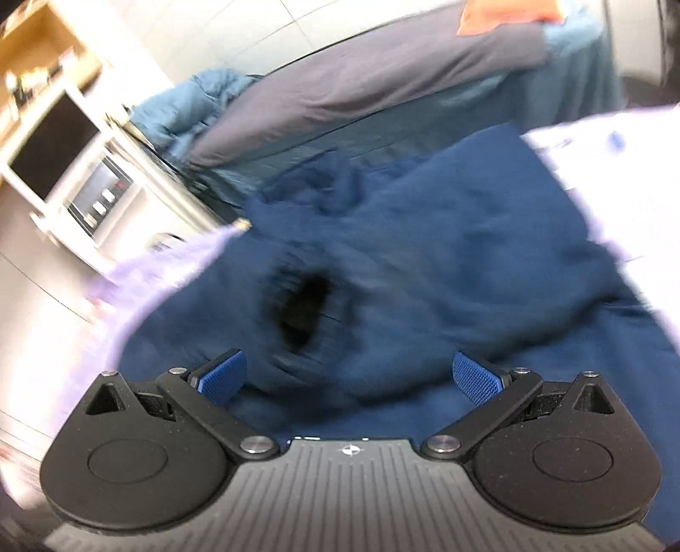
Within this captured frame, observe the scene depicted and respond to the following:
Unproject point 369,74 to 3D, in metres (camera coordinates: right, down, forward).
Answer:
(0.046, -0.485, 0.628)

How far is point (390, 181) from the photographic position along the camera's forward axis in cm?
33.0

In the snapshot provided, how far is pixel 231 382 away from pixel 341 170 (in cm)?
29.5

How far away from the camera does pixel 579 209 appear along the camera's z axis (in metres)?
0.198

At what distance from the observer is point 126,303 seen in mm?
572

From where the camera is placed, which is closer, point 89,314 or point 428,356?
point 428,356

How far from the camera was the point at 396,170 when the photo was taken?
0.338 meters

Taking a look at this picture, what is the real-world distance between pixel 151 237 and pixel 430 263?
2.721 ft

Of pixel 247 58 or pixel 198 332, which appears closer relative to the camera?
pixel 198 332

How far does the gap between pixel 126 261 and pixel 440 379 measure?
0.852 metres

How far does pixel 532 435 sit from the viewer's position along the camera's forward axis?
52mm

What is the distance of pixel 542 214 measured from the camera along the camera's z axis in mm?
212

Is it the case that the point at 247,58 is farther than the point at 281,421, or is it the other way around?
the point at 247,58

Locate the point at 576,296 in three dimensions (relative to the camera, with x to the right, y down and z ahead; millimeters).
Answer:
(153, 12, 172)

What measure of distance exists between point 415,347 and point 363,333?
1.85 inches

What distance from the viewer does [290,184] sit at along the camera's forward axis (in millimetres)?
403

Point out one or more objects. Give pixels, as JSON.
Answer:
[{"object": "sleeve cuff", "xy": [304, 308]}]

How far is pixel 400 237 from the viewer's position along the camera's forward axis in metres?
0.278
